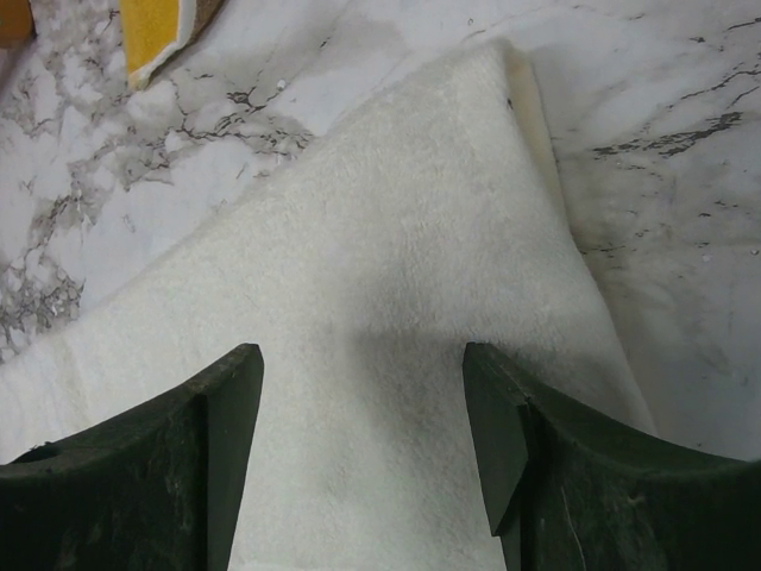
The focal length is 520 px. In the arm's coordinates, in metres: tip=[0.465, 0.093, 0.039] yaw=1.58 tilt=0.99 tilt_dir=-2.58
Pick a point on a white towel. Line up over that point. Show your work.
White towel: pixel (392, 255)
Where the gripper would land: (395, 344)
Error right in the image ≈ 0.000 m
Error up in the image ≈ 0.027 m
Image right, in the arm's axes = (cos(yaw), sin(yaw)) = (cos(1.58), sin(1.58)) = (-0.009, 1.000)
Image up, in the arm's axes = (-sin(yaw), cos(yaw)) = (-1.000, -0.009)
Move = error right × image right + error up × image up = 0.000 × (-0.009, 1.000) + 0.027 × (-1.000, -0.009) = (-0.027, 0.000) m
Target = tip + move = (0.465, 0.093) + (-0.027, 0.000) = (0.438, 0.093) m
Length of the move = √((-0.027)² + 0.000²) = 0.027 m
Already lined up (within 0.02 m)? 0.027 ≥ 0.02, so no
